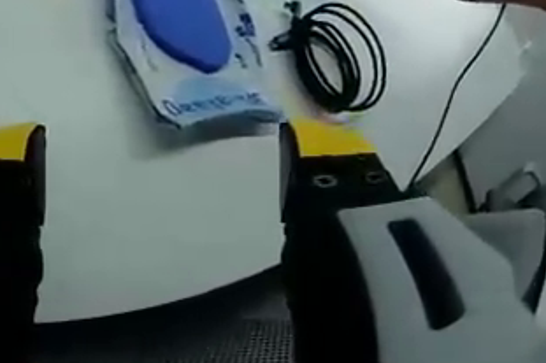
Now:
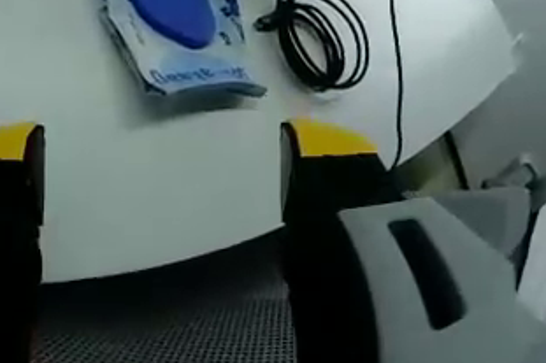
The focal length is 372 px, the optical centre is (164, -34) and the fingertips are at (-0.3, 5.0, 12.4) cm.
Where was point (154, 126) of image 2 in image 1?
[164, 157]
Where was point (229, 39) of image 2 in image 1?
[244, 62]
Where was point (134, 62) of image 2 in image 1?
[144, 90]
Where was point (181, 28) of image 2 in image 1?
[195, 52]
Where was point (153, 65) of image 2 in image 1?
[166, 94]
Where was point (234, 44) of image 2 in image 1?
[249, 67]
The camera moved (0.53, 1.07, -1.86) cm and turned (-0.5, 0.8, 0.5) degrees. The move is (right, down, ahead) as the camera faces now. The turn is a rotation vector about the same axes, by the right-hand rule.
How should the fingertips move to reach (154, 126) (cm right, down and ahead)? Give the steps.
Match in image 1: (164, 157)
Lens distortion: too large to triangulate
Depth by eye ≈ 22.7 cm
Right of the camera ≈ -0.7 cm
Down from the camera ≈ 10.5 cm
From the fingertips = (right, down, depth) - fingertips = (-0.7, 10.5, 22.7) - (-0.3, 5.0, 12.4) = (-0.4, 5.5, 10.3) cm
If I closed now, would that point be between the fingertips? no
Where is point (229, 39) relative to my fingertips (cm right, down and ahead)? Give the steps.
Match in image 1: (244, 62)
Lens distortion: small
Without the rotation = (244, 62) rotated by (0.5, -0.8, -0.5) degrees = (239, 58)
Disparity in y = 58 - 39 = 19 px
Pixels from centre = 58 - (-34) = 92 px
Depth = (focal length * move down - pixels from centre * move ahead) / disparity = (372 * 1.07 - 92 * (-1.86)) / 19 = (398.04 - (-171.12)) / 19 = 569.16 / 19 = 30.0 cm
Right of the camera ≈ 5.3 cm
Down from the camera ≈ 6.0 cm
From the fingertips = (right, down, depth) - fingertips = (5.3, 6.0, 30.0) - (-0.3, 5.0, 12.4) = (5.6, 1.0, 17.6) cm
If I closed now, would that point be between the fingertips? no
